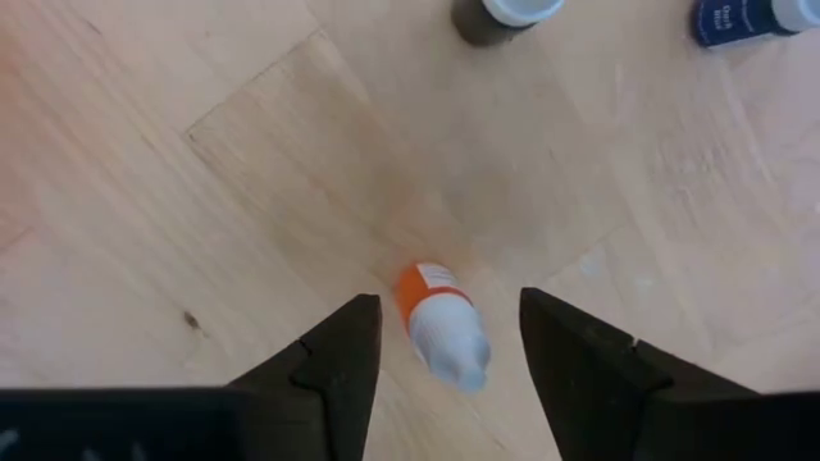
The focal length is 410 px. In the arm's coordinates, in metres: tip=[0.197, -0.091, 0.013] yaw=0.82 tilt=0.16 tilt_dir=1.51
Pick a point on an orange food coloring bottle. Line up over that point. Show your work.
Orange food coloring bottle: at (441, 325)
Going straight down, the gripper lands at: (452, 301)
Error right in the picture ≈ -0.006 m
Error up in the picture ≈ 0.001 m
Picture right, in the arm's axes = (cos(yaw), sin(yaw)) = (cos(0.82), sin(0.82)) = (0.682, 0.731)
Picture up, in the arm's axes = (-sin(yaw), cos(yaw)) = (-0.731, 0.682)
Move = error right × picture right + error up × picture up = -0.006 × (0.682, 0.731) + 0.001 × (-0.731, 0.682) = (-0.005, -0.004) m
Goal = tip + move = (0.197, -0.091) + (-0.005, -0.004) = (0.192, -0.095) m
Distance to move = √((-0.005)² + (-0.004)²) = 0.006 m
Lined up before the move (within 0.02 m)? 0.006 < 0.02, so yes
